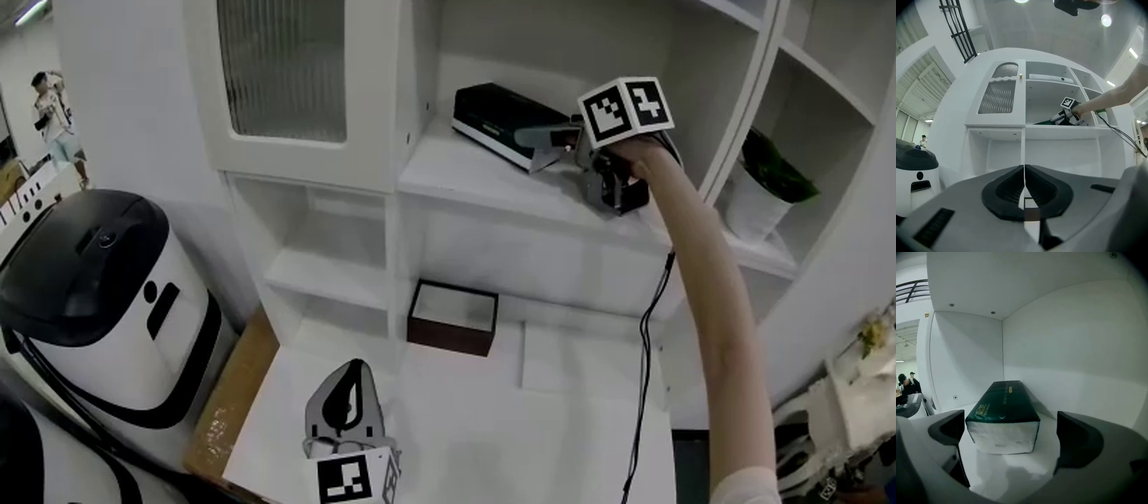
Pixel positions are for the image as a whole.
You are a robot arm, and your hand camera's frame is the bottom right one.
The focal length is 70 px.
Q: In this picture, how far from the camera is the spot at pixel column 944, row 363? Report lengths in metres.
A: 0.133 metres.
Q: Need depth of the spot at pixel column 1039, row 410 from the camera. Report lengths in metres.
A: 0.199 metres.
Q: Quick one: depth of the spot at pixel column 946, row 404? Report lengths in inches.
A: 5.7 inches.
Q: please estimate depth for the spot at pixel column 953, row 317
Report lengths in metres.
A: 0.119 metres.
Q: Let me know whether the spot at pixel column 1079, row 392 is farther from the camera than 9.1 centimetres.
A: Yes.
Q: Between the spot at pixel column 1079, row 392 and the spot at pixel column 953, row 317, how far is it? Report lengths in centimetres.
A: 35.6 centimetres.
